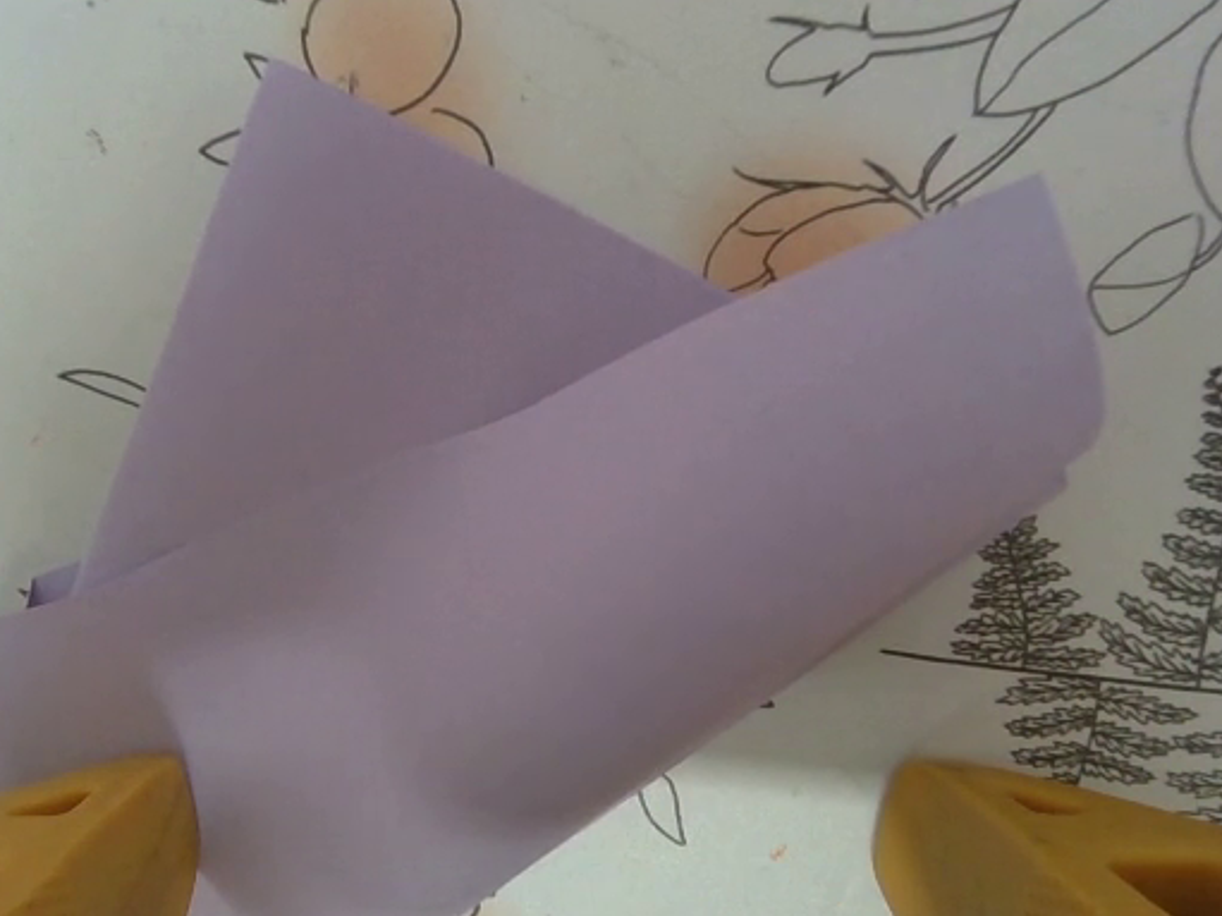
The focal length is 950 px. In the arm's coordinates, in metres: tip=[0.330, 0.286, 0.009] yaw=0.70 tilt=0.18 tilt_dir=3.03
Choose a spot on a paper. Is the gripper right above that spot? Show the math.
Paper: pixel (565, 582)
Where the gripper would land: (548, 803)
Gap right in the image ≈ 0.002 m
Gap up in the image ≈ 0.027 m
Image right, in the arm's axes = (cos(yaw), sin(yaw)) = (cos(0.70), sin(0.70)) = (0.765, 0.644)
Image up, in the arm's axes = (-sin(yaw), cos(yaw)) = (-0.644, 0.765)
Move = gap right · image right + gap up · image up = 0.002 · (0.765, 0.644) + 0.027 · (-0.644, 0.765) = (-0.016, 0.022) m
Target = tip + move = (0.330, 0.286) + (-0.016, 0.022) = (0.314, 0.308) m
Length of the move = √((-0.016)² + 0.022²) = 0.027 m
Lined up (within 0.02 m)? 0.027 ≥ 0.02, so no
